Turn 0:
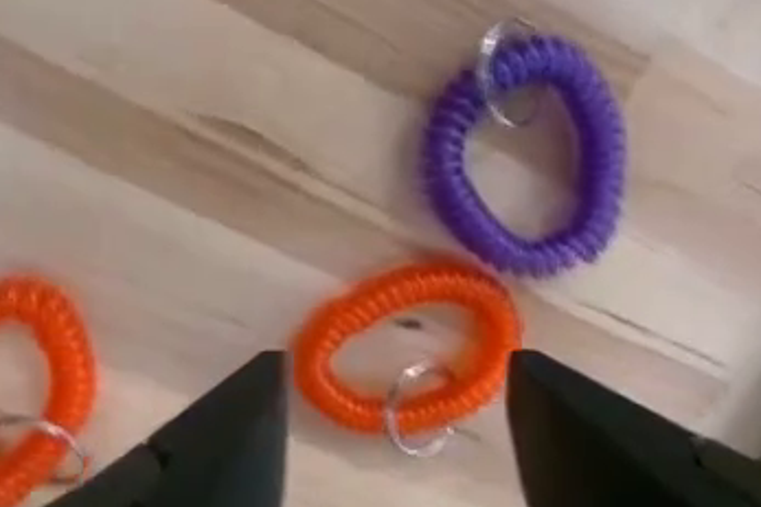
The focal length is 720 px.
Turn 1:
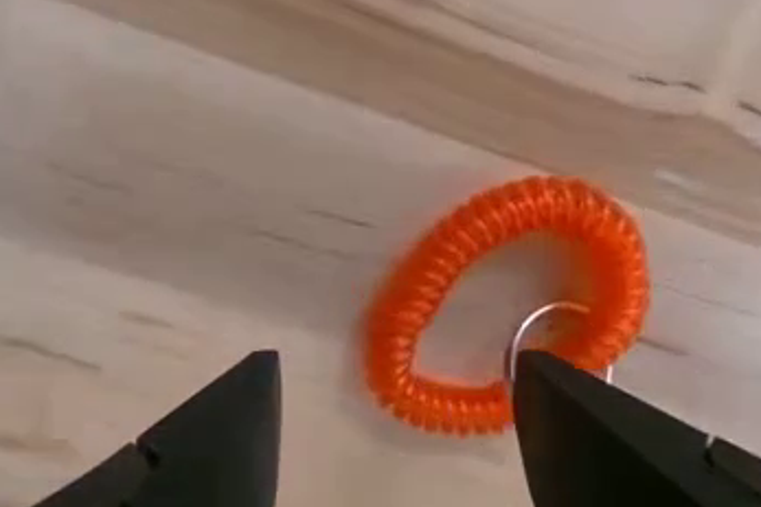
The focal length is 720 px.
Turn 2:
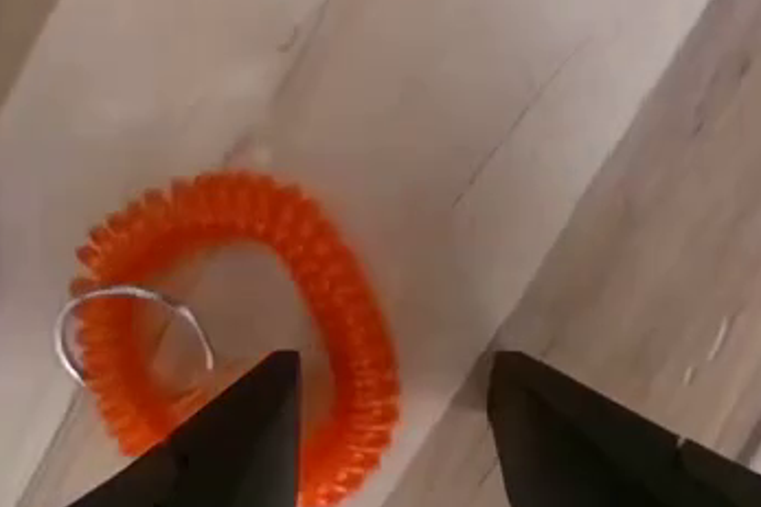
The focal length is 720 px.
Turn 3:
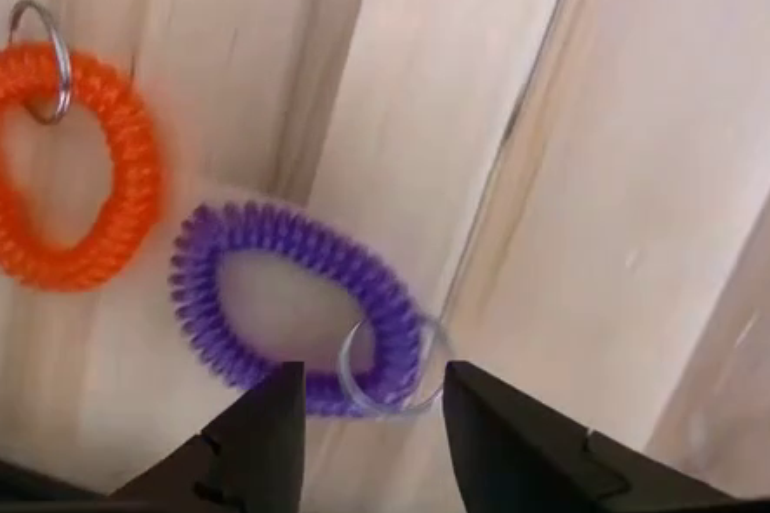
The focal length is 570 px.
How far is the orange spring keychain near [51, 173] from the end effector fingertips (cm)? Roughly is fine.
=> 9
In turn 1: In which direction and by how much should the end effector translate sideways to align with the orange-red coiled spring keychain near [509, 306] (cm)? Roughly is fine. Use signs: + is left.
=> -2
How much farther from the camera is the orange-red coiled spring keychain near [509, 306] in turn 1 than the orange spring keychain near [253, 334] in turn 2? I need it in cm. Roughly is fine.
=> 3
